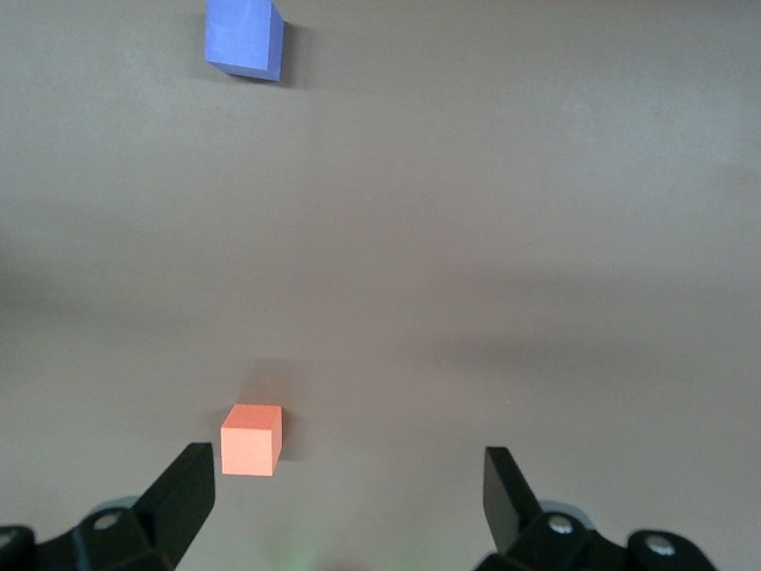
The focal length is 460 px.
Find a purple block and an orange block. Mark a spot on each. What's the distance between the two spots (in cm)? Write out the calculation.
Purple block: at (244, 36), depth ≈ 42.8 cm
Orange block: at (252, 440), depth ≈ 54.2 cm
Gap in the image plane ≈ 41.7 cm
Depth gap = 54.2 − 42.8 = 11.4 cm
Total distance = √(gap in the image plane² + depth gap²) = √(41.7² + 11.4²) = 43.2 cm
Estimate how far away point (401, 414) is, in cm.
60.1
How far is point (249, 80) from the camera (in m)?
0.493
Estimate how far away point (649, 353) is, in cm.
58.7
